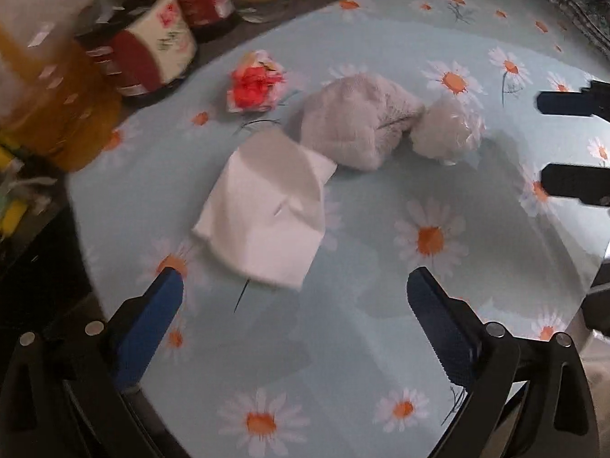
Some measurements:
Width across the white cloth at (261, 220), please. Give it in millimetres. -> 77
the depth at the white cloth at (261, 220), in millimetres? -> 162
